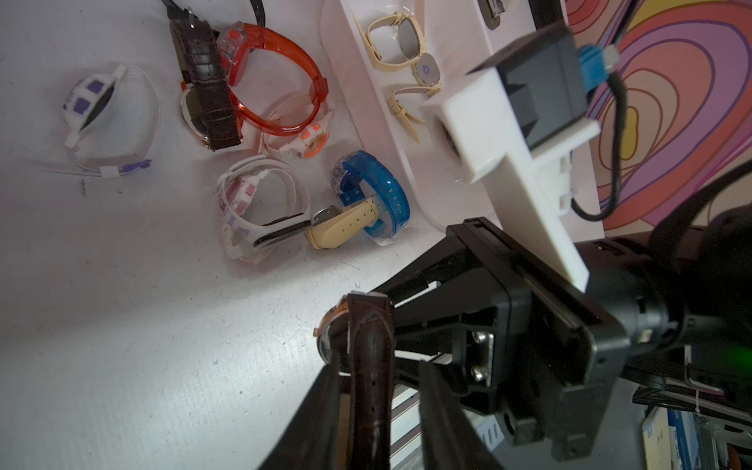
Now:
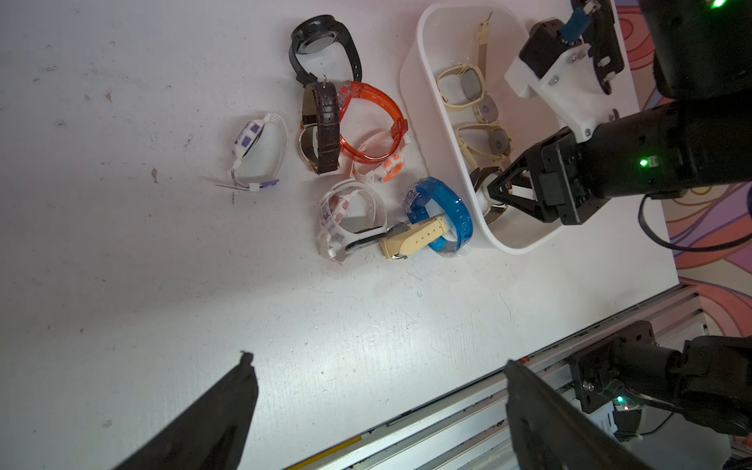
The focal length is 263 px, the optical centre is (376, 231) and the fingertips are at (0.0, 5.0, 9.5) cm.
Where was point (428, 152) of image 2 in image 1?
[359, 120]
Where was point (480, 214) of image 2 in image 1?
[418, 193]
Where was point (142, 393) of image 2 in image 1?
out of view
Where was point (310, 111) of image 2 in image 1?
[183, 62]
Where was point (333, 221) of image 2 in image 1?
[232, 212]
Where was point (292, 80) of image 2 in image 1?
[164, 20]
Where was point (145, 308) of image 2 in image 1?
out of view
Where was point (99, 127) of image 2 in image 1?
out of view
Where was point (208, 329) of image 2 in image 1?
[62, 369]
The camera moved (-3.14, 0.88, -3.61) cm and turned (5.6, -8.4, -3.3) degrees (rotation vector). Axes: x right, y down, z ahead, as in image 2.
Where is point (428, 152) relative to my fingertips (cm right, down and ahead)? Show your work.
Match in image 1: (359, 120)
Lens distortion: small
With the camera's turn undone = (359, 120) rotated by (-5.6, 8.4, 3.3) degrees = (403, 149)
Parallax in x = 403 - 428 = -25 px
Pixels from centre = 403 - 376 = 27 px
Depth = (focal length * move right - pixels from centre * move ahead) / parallax = (263 * (-3.14) - 27 * (-3.61)) / (-25) = (-825.82 - (-97.47)) / (-25) = -728.35 / (-25) = 29.1 cm
Right of the camera ~ 5.7 cm
Down from the camera ~ -8.2 cm
From the fingertips = (right, down, depth) - fingertips = (5.7, -8.2, 29.1) - (0.0, 5.0, 9.5) = (5.7, -13.2, 19.6) cm
Would the fingertips close on that exact spot? no
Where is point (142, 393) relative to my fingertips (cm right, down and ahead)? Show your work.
Match in image 1: out of view, so can't triangulate
Depth by eye ~ 18.6 cm
Right of the camera ~ -16.6 cm
Down from the camera ~ 10.8 cm
From the fingertips = (right, down, depth) - fingertips = (-16.6, 10.8, 18.6) - (0.0, 5.0, 9.5) = (-16.6, 5.8, 9.1) cm
Would the fingertips close on that exact spot? no
